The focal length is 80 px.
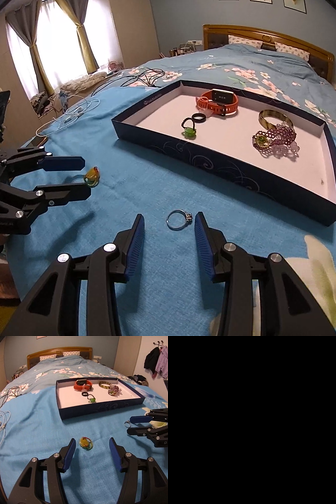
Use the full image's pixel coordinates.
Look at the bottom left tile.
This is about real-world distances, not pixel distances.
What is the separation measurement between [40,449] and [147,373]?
206.9 centimetres

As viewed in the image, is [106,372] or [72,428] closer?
[72,428]

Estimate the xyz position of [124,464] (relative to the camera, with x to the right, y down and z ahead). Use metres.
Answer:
(0.038, 0.044, 0.061)

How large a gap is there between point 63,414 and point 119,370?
2.588m

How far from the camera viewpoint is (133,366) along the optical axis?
140.3 cm

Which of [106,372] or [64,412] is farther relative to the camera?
[106,372]

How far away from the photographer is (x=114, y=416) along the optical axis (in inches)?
7.57

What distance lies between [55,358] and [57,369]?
1.171 metres

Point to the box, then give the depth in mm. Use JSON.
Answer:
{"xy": [101, 408], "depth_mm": 194}

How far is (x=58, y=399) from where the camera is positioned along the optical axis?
0.206 metres

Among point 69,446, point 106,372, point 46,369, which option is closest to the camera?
point 69,446

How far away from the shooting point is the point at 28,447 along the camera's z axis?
125mm

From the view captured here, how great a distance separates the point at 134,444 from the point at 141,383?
5.580 ft

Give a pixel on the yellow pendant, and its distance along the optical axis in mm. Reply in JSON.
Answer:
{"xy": [85, 443], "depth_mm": 133}

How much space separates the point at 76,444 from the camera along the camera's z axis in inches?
5.45

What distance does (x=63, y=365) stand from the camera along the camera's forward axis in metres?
0.999

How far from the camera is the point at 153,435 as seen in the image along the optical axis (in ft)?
0.318

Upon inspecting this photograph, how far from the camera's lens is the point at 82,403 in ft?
0.734

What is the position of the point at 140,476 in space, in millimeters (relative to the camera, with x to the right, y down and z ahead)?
(99, 105, 90)
